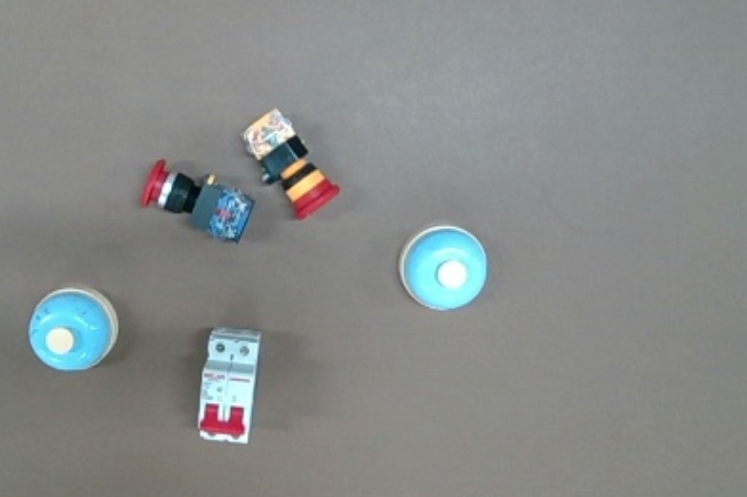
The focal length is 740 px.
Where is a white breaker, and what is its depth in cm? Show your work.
Location: (229, 376)
Opposite edges: (221, 441), (234, 329)
Size in pixels = √((234 - 221)² + (441 - 329)²) = 113 px
True size ≈ 7.9 cm
Depth = focal length · true size / size in pixels = 740 · 7.9 / 113 = 51.7 cm
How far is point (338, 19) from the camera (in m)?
0.54
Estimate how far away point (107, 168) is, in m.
0.55
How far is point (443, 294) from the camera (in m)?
0.53
